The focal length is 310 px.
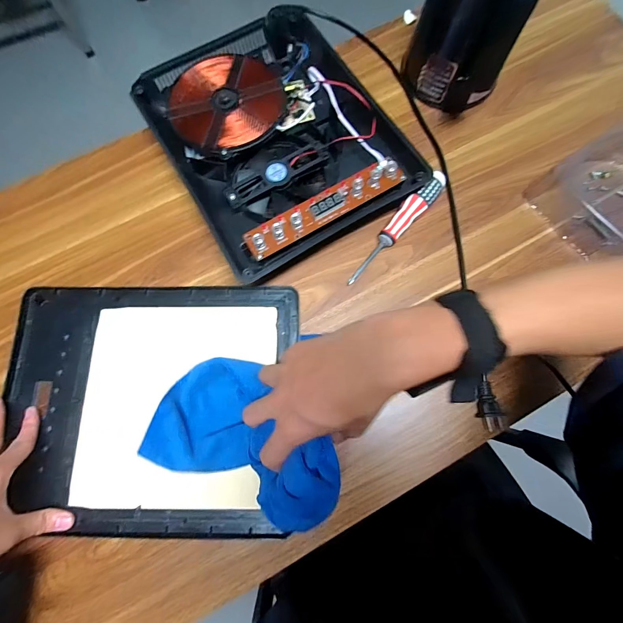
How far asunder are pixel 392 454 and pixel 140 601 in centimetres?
30.9

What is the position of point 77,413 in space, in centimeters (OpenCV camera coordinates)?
(-27.4, 11.9, 36.7)

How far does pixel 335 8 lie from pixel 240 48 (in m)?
1.512

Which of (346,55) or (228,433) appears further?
(346,55)

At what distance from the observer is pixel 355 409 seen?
224mm

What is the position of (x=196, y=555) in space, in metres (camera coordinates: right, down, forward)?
(-0.124, 0.262, 0.337)

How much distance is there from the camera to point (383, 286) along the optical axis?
407 mm

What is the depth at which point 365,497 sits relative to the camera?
35.0cm

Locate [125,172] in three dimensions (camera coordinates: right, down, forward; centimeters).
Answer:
(-27.2, -20.4, 45.8)

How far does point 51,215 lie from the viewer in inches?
17.37

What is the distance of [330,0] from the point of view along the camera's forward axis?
59.53 inches

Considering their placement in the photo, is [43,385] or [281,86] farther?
[281,86]

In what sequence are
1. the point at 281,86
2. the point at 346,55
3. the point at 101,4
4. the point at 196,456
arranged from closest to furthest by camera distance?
the point at 196,456 → the point at 281,86 → the point at 346,55 → the point at 101,4

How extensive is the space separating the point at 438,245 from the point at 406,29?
0.383m

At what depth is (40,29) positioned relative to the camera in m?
1.381

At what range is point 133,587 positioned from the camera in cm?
33.3

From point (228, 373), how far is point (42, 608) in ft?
1.021

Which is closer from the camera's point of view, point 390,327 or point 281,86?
point 390,327

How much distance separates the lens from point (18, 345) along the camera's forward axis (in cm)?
39.0

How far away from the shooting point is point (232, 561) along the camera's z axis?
1.093 feet

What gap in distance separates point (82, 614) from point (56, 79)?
2.067 m

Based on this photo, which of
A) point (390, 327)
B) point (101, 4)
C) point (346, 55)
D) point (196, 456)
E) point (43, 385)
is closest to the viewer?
point (390, 327)

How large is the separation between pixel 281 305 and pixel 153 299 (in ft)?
0.547
